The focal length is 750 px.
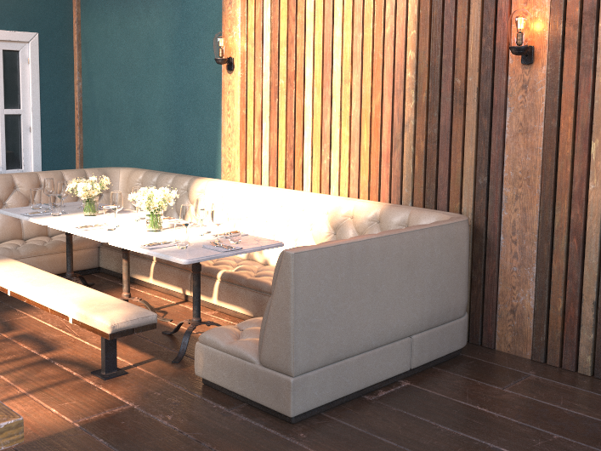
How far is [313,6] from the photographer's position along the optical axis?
18.4ft

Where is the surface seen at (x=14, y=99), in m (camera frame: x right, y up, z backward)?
(-3.03, 1.33, -7.85)

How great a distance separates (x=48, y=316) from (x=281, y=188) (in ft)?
6.47

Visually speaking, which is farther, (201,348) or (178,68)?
(178,68)

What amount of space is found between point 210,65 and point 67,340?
9.45 feet

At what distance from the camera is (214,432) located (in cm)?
361

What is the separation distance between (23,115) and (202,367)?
4.91 m

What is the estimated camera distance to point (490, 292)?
15.8ft

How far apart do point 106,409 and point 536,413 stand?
2177 millimetres

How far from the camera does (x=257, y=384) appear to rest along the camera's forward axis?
3.80 metres

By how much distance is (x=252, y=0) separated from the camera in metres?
6.06

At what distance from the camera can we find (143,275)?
6.18 m

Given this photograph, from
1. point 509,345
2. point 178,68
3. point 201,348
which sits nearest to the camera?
point 201,348

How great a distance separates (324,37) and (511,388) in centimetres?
284

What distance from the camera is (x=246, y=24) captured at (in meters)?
6.15

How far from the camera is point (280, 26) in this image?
587cm

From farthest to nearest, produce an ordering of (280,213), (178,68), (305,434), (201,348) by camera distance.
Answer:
(178,68) → (280,213) → (201,348) → (305,434)

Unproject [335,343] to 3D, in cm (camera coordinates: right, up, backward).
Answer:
(17, -59, -382)

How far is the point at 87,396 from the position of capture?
3989 mm

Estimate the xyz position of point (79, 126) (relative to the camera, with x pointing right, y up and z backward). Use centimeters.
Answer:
(-246, 110, -829)

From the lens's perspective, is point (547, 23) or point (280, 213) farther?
point (280, 213)

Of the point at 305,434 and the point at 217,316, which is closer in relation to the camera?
the point at 305,434

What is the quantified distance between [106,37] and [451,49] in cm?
433
